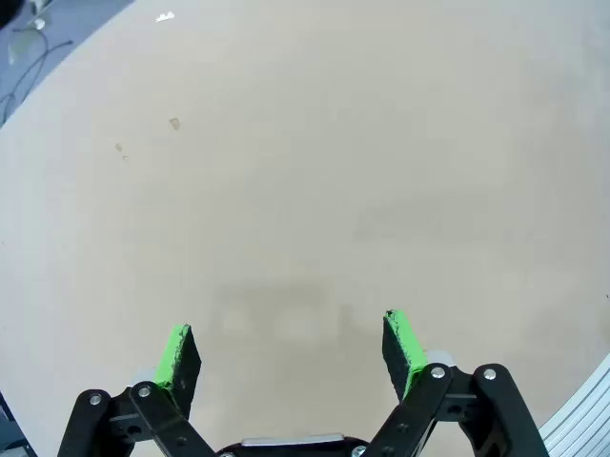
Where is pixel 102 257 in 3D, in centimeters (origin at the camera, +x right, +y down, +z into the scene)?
(-20.2, 1.1, 29.0)

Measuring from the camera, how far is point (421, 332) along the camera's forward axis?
10.11 inches

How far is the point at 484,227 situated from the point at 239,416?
0.26 metres

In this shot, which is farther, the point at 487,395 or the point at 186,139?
the point at 186,139

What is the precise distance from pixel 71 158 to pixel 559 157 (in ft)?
1.64

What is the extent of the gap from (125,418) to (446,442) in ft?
0.84

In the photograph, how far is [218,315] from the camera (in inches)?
10.86

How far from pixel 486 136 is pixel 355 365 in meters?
0.23

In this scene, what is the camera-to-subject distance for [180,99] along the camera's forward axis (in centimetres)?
30.3

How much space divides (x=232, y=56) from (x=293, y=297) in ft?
0.80

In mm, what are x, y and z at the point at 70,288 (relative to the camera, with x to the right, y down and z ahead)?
(-246, 43, 289)

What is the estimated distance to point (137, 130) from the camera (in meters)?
0.30

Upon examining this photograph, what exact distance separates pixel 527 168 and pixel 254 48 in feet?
0.93

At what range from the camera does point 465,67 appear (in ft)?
0.90

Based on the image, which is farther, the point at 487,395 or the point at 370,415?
the point at 370,415

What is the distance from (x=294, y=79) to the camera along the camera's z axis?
0.29 metres

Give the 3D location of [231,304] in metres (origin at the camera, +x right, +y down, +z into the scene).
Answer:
(-0.067, 0.048, 0.276)

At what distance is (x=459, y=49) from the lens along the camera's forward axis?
10.85 inches

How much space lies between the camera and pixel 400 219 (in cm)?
26.9

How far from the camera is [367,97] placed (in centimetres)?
28.2
